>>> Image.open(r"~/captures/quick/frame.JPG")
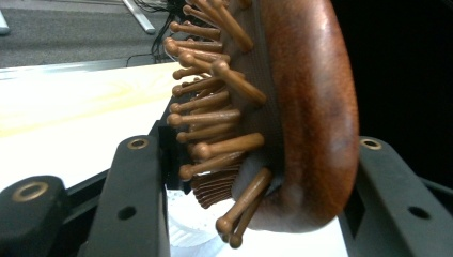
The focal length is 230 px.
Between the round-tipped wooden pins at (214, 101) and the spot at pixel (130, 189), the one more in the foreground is the spot at pixel (130, 189).
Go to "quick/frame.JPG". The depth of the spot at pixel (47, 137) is twenty-seven centimetres.
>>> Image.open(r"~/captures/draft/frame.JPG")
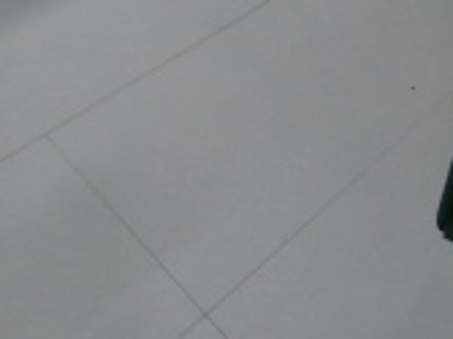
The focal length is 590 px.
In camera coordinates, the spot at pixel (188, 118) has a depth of twenty-five centimetres.
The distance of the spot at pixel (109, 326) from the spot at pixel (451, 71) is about twenty-one centimetres.
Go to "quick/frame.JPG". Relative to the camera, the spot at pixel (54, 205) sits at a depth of six centimetres.
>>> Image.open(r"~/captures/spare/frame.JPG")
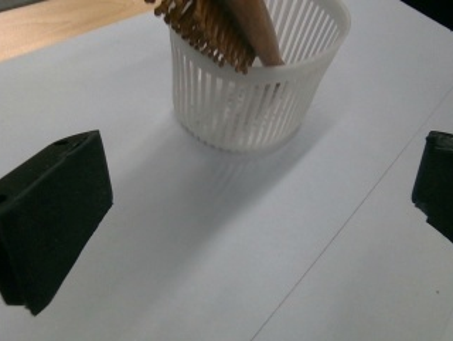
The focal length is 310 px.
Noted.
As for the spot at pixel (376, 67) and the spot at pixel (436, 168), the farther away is the spot at pixel (376, 67).
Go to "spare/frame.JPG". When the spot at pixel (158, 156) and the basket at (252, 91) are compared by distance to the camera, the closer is the basket at (252, 91).
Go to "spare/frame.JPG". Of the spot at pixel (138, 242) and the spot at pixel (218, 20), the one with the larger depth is the spot at pixel (138, 242).
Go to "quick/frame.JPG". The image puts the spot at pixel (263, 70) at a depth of seven centimetres.
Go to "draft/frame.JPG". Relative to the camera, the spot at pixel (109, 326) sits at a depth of twenty centimetres.
